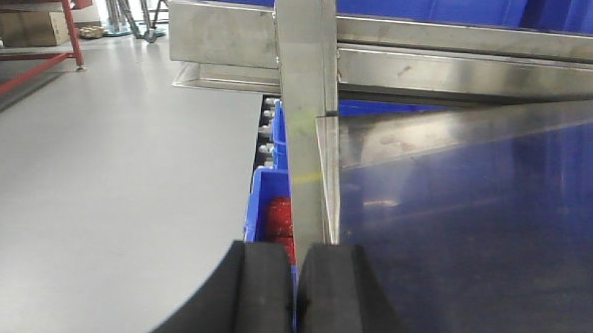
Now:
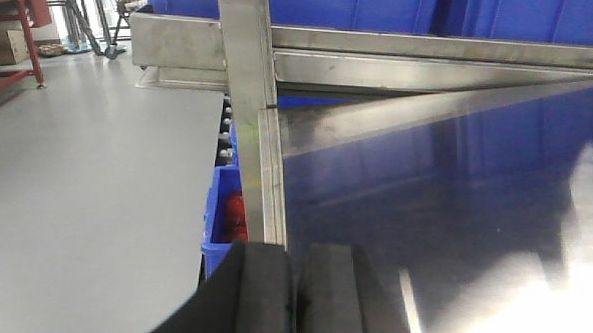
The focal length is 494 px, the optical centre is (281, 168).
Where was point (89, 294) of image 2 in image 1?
[121, 291]
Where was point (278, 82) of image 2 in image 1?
[340, 84]
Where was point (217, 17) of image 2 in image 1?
[270, 4]
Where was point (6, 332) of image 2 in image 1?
[35, 329]
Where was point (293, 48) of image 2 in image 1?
[360, 43]
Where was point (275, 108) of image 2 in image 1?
[335, 116]
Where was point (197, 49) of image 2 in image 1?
[245, 43]
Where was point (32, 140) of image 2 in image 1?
[70, 125]
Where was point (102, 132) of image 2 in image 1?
[139, 119]
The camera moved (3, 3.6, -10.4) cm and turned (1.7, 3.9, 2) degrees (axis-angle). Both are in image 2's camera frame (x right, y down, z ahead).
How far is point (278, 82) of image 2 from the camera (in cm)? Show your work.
Same point in image 1: (340, 84)
Lens distortion: small
Corrected for the turn = (340, 84) rotated by (-1.7, -3.9, -2) degrees = (303, 98)
Disparity in x = 303 - 278 = 25 px
Pixels from centre = 303 - 281 = 22 px
Depth = (focal length * move right - pixels from centre * move ahead) / disparity = (494 * 3 - 22 * (-10.4)) / 25 = (1482 - (-228.8)) / 25 = 1710.8 / 25 = 68.4 cm
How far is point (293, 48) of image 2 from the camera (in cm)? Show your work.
Same point in image 1: (360, 43)
Lens distortion: small
Corrected for the turn = (360, 43) rotated by (-1.7, -3.9, -2) degrees = (321, 57)
Disparity in x = 321 - 293 = 28 px
Pixels from centre = 321 - 281 = 40 px
Depth = (focal length * move right - pixels from centre * move ahead) / disparity = (494 * 3 - 40 * (-10.4)) / 28 = (1482 - (-416)) / 28 = 1898 / 28 = 67.8 cm
